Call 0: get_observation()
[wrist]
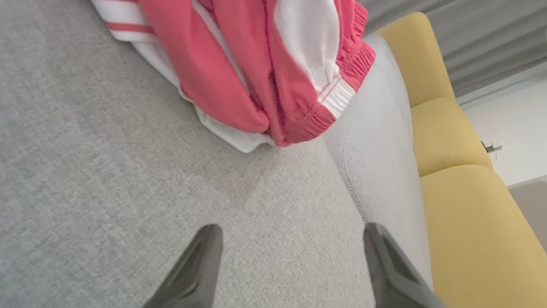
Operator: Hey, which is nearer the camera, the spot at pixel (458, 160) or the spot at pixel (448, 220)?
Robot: The spot at pixel (448, 220) is closest.
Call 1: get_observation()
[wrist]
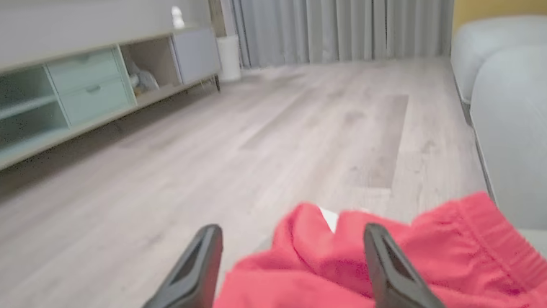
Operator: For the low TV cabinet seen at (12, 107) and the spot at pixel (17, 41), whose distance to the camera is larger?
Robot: the spot at pixel (17, 41)
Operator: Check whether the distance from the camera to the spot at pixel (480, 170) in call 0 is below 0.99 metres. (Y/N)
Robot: N
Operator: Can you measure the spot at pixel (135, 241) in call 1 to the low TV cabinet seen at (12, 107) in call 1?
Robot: My estimate is 0.95 metres.
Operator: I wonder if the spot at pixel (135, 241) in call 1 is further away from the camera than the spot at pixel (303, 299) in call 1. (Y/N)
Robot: Y
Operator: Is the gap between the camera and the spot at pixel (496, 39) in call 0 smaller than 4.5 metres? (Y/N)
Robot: Y
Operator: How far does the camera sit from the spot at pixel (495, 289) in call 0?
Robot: 0.87 metres or so.
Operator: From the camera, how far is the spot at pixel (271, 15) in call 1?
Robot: Roughly 3.70 metres.
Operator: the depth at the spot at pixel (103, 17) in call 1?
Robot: Depth: 2.36 metres.
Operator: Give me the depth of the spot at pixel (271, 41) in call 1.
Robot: The spot at pixel (271, 41) in call 1 sits about 3.80 metres away.
